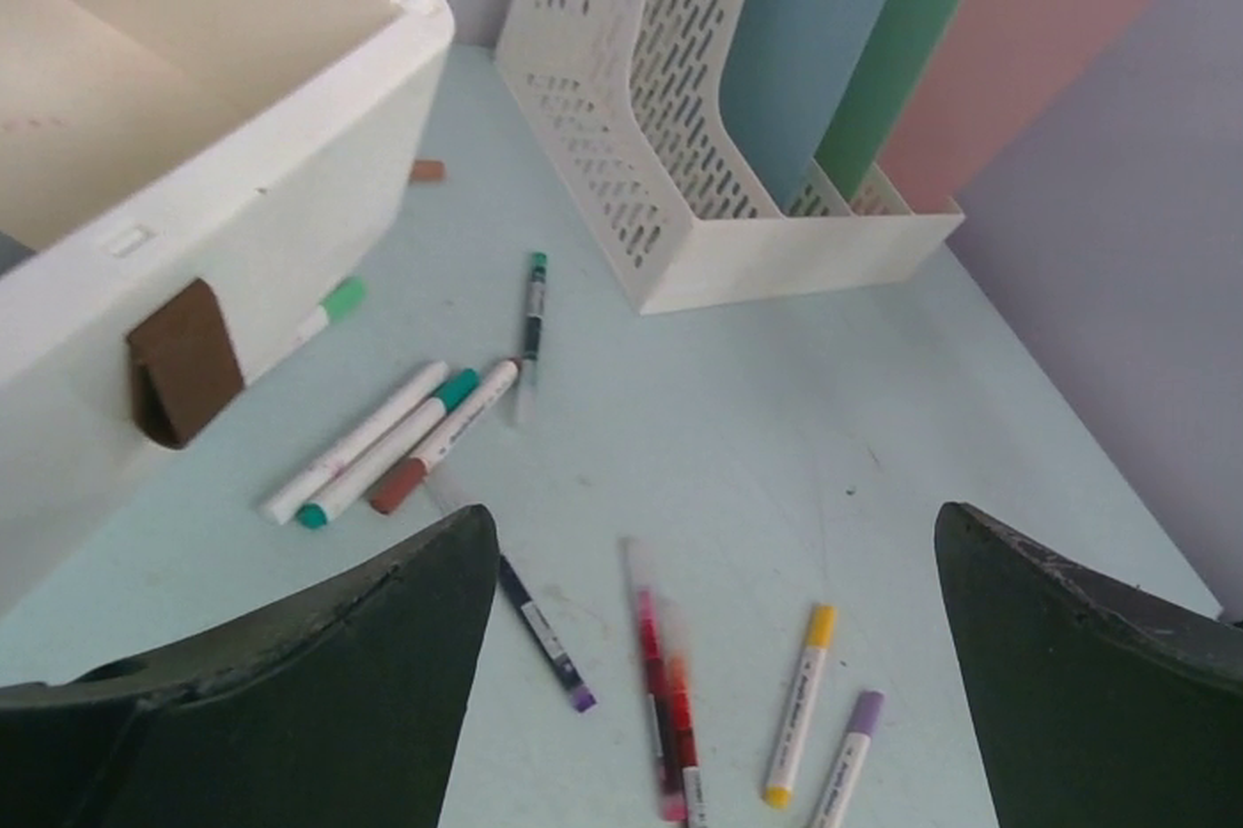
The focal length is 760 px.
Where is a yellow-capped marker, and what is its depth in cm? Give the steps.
Position in the image: (823, 619)
Edge pixels: (774, 805), (826, 604)
Size in pixels = √((826 - 774)² + (805 - 604)²) = 208 px
Real size ≈ 12.0 cm
Distance = focal length · real size / size in pixels = 760 · 12.0 / 208 = 43.8 cm
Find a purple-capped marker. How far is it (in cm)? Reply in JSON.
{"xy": [828, 816], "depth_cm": 39.2}
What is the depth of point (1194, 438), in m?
0.76
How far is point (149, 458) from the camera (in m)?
0.17
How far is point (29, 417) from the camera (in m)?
0.13
